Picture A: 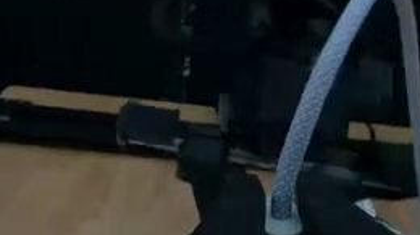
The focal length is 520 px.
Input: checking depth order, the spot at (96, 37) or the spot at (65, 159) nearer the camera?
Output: the spot at (65, 159)
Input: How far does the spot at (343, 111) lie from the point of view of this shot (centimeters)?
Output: roughly 25.7 centimeters
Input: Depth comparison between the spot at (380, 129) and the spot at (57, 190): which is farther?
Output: the spot at (380, 129)
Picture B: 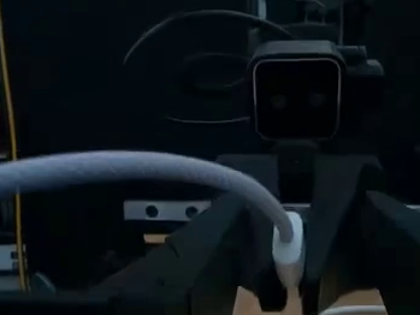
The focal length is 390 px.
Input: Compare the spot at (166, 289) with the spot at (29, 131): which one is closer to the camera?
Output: the spot at (166, 289)
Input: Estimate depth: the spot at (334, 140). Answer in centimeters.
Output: roughly 20.1 centimeters
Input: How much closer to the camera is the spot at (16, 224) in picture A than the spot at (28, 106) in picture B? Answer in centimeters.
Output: 88.7 centimeters
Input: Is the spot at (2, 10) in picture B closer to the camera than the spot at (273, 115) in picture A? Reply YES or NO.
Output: NO
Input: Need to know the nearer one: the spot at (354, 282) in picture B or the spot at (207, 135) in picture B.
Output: the spot at (354, 282) in picture B
